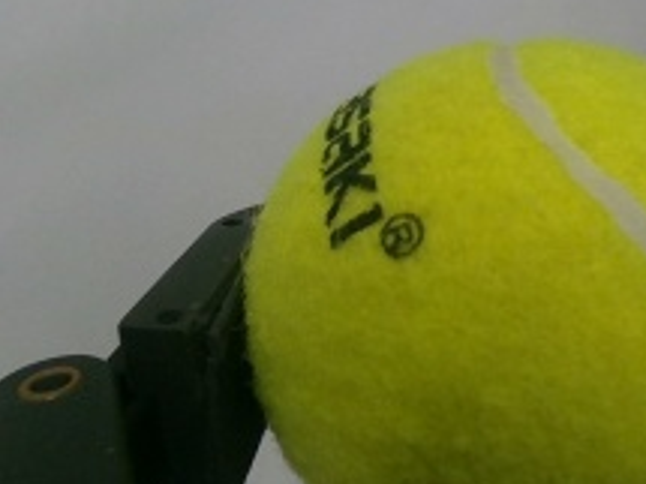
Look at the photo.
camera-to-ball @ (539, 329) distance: 4 cm
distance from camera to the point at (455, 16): 25 cm
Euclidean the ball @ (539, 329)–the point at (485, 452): 1 cm
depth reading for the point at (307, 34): 24 cm
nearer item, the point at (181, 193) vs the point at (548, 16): the point at (181, 193)
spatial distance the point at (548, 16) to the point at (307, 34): 10 cm
